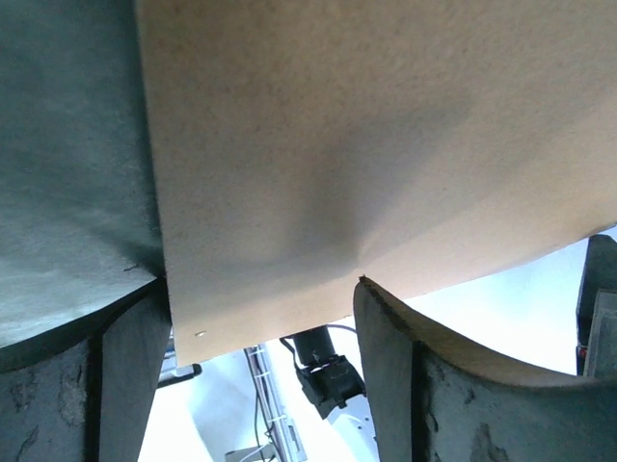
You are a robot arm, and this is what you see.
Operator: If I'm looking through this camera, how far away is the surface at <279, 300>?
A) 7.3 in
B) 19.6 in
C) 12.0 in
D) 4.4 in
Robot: A)
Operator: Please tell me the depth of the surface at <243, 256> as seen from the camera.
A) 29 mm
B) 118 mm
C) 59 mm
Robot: B)
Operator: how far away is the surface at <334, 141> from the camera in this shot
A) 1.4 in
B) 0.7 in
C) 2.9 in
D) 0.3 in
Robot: C)
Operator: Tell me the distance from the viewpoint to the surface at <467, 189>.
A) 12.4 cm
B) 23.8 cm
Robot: A)
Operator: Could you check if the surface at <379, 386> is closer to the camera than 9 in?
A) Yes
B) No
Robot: A)
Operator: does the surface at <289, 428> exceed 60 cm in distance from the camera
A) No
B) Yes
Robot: B)
